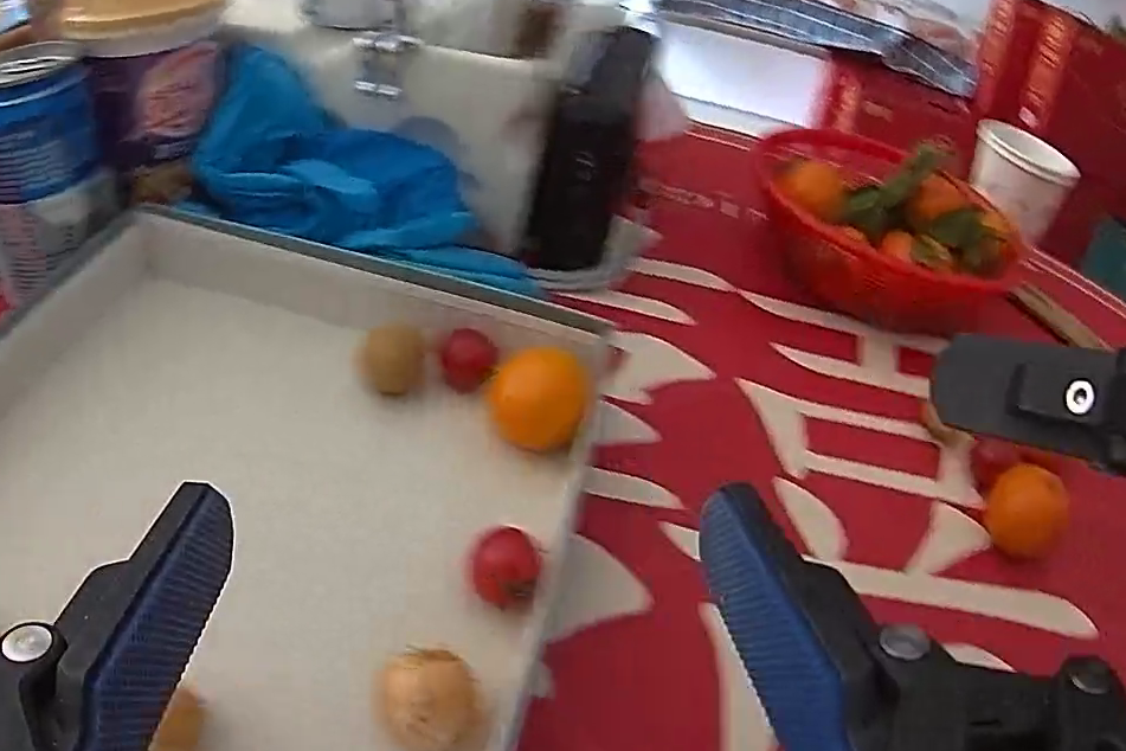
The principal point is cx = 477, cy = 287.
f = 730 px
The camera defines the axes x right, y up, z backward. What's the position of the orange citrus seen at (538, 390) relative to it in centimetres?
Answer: 2.5, -2.9, -23.9
